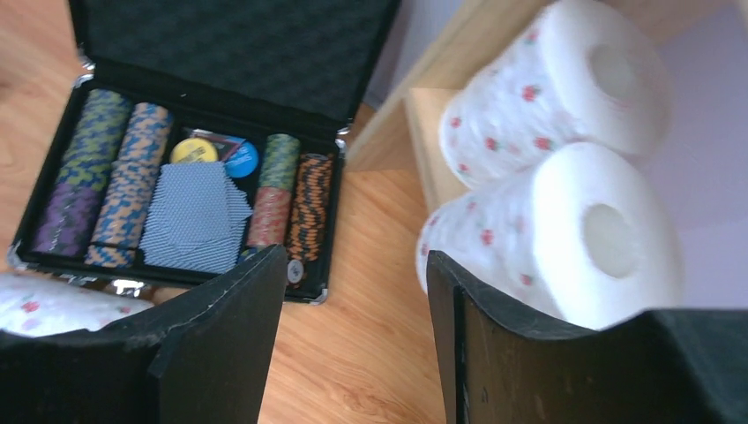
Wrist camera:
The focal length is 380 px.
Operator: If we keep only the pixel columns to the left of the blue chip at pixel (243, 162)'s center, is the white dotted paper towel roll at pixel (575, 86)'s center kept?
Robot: no
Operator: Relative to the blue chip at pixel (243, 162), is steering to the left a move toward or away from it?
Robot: toward
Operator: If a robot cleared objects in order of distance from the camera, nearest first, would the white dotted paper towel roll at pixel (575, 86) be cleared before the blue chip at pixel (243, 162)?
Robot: yes
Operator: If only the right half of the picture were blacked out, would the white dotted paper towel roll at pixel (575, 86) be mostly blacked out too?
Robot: yes
